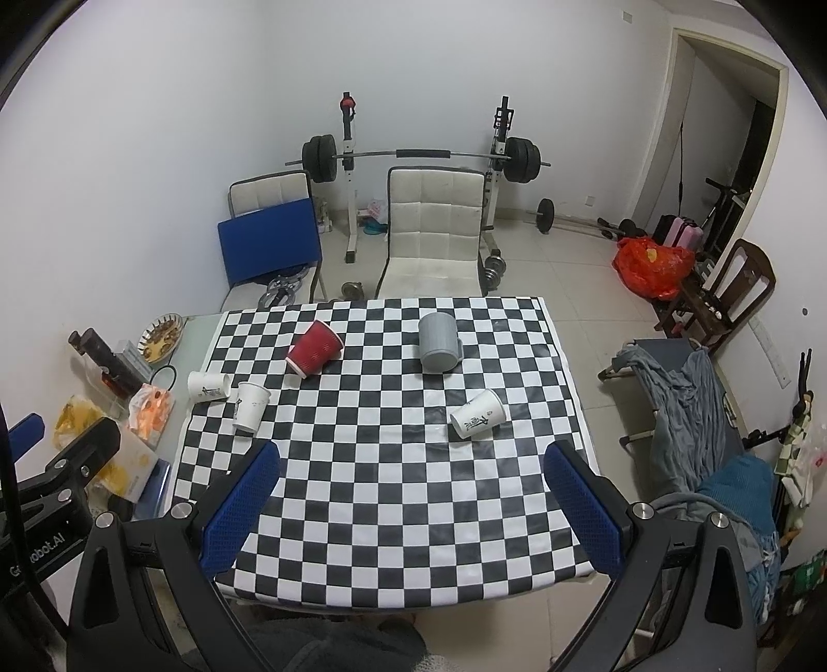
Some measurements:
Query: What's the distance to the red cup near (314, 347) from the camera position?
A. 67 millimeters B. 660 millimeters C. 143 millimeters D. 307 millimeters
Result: B.
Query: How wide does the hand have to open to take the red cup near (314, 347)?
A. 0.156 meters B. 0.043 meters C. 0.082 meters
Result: C.
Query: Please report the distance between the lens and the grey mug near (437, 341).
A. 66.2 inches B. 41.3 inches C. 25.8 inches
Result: C.
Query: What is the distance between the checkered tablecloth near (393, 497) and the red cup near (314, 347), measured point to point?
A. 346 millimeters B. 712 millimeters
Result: A.
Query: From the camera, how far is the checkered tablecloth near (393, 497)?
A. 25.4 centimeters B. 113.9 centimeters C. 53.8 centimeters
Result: C.
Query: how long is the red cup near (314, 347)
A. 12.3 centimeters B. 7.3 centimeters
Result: A.
